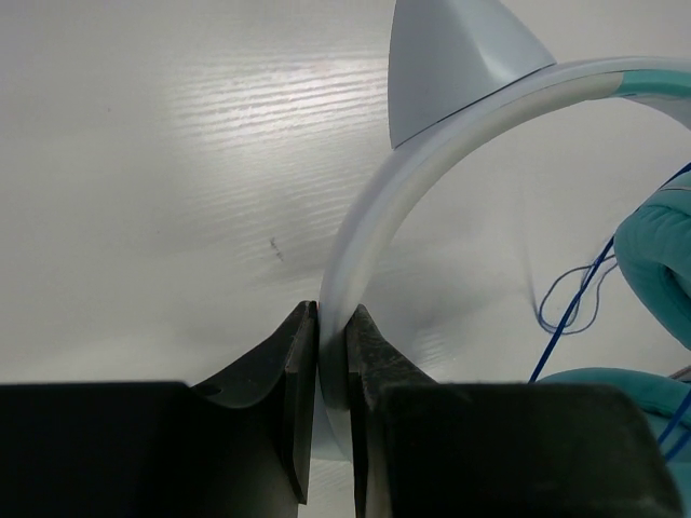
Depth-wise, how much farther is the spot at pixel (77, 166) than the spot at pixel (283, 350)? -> 100 mm
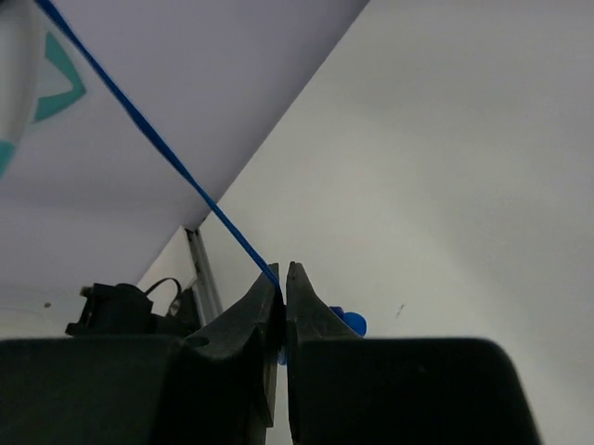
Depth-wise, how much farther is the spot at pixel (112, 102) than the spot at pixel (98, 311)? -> 171 mm
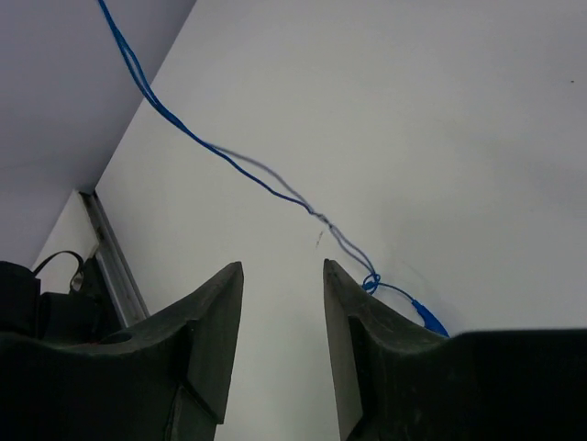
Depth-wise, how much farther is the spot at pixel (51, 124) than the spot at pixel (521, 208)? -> 373 mm
